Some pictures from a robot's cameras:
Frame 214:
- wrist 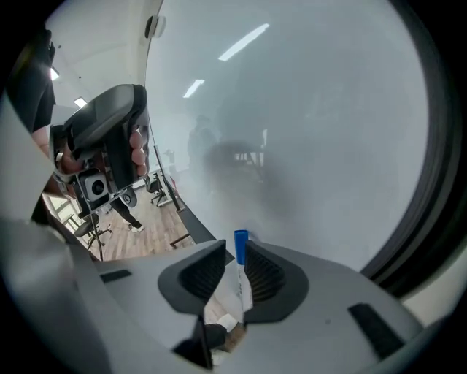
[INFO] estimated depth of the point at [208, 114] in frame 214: 4.7 inches.
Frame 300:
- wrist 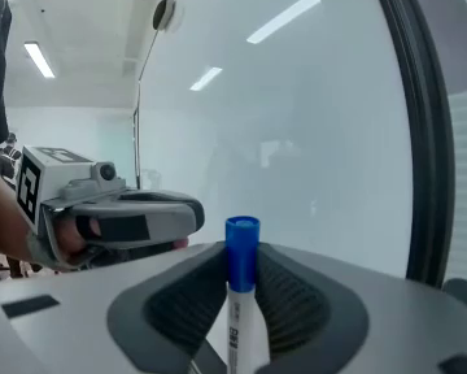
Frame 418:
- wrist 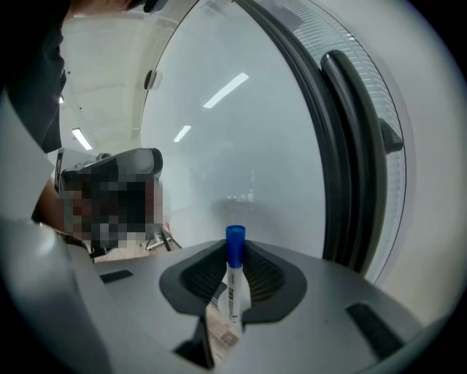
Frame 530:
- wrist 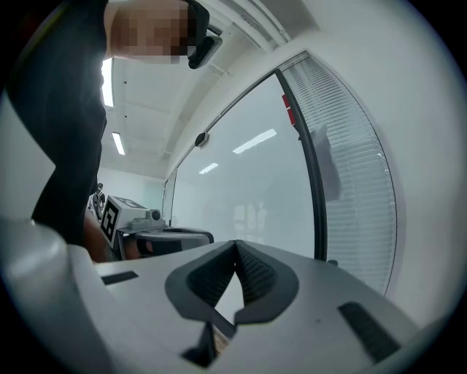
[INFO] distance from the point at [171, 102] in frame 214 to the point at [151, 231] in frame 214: 99.0 inches.
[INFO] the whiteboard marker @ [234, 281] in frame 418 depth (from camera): 4.0 inches.
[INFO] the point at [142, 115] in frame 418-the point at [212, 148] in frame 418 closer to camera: The point at [212, 148] in frame 418.
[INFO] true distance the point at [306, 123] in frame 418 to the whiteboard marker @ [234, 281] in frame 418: 6.7 inches.
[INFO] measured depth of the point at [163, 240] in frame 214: 65.1 inches.
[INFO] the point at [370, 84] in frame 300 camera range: 3.7 inches.
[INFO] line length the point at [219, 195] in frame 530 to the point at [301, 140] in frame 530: 12.7 inches.
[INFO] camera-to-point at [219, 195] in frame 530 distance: 16.4 inches.
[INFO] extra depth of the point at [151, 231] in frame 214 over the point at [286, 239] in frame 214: 68.5 inches.
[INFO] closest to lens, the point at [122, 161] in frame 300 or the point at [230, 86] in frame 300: The point at [230, 86] in frame 300.
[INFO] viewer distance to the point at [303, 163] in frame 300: 6.0 inches.
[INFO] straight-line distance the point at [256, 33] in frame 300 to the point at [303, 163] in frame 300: 5.9 inches.
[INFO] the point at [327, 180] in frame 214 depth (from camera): 2.1 inches.
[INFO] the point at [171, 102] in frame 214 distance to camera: 8.2 inches.
